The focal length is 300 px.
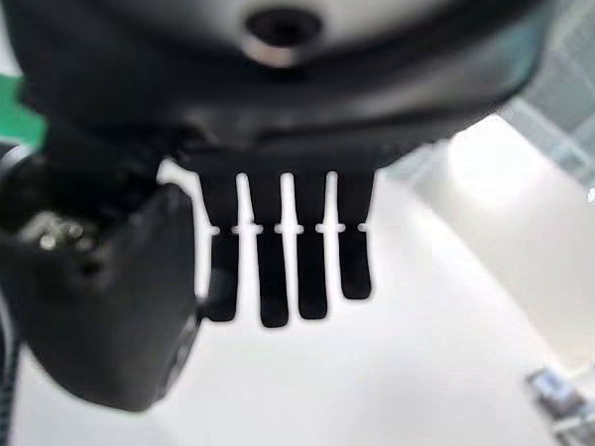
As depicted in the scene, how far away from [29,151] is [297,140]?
63 mm

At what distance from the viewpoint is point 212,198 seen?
0.121 meters

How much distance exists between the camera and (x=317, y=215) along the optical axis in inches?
4.59

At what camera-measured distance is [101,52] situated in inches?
1.73

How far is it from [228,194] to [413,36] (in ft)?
0.305

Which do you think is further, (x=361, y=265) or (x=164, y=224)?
(x=361, y=265)

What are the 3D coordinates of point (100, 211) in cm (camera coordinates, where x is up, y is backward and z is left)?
(0.2, -6.9, 4.4)

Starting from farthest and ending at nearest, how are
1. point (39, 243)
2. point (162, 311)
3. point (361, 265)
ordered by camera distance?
1. point (361, 265)
2. point (162, 311)
3. point (39, 243)

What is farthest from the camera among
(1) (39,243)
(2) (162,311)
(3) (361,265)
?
(3) (361,265)

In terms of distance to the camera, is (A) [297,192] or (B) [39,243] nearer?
(B) [39,243]

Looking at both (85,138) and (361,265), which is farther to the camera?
(361,265)

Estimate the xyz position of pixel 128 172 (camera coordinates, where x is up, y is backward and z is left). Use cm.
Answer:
(1.1, -6.9, 3.7)

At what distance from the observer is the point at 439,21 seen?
39mm

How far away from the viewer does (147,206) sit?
74mm

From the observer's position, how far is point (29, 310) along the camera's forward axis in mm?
70

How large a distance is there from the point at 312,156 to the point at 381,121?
3.7 centimetres

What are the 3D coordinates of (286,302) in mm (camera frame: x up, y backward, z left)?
(-38, -143, 5)

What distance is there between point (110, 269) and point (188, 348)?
2.15 inches

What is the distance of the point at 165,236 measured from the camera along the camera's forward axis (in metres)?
0.080

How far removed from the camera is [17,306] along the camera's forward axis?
2.75 inches

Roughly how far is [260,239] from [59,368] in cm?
7.4

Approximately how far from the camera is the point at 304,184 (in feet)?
0.336
